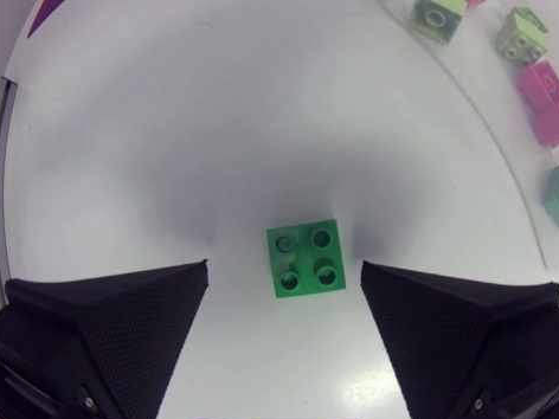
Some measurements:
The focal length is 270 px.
How wide does the hand have to open to take the green brick near 306,259?
a: 1.1 cm
b: 3.1 cm
c: 1.9 cm
d: 5.1 cm
Answer: b
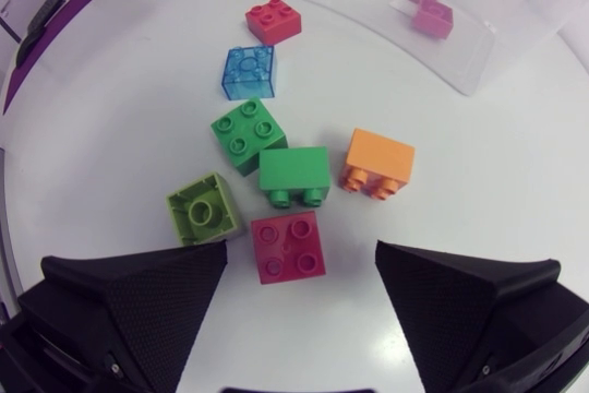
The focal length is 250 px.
How wide does the hand have to open to take the dark red brick near 288,246?
a: 3.2 cm
b: 4.9 cm
Answer: a
